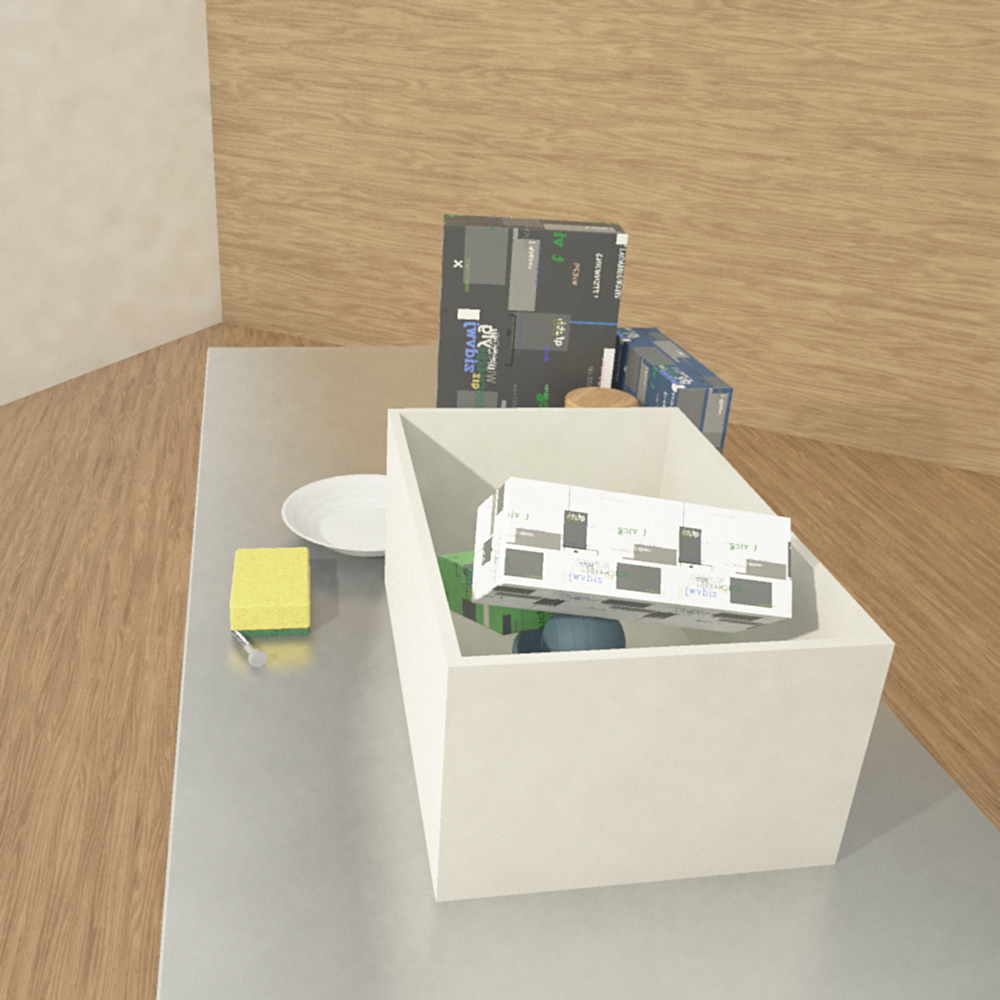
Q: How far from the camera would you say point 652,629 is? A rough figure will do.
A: Around 906mm
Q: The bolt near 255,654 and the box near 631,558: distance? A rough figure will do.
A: Around 347mm
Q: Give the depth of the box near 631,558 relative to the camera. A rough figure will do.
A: Around 619mm
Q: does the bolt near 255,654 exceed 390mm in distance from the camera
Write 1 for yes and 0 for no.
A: 1
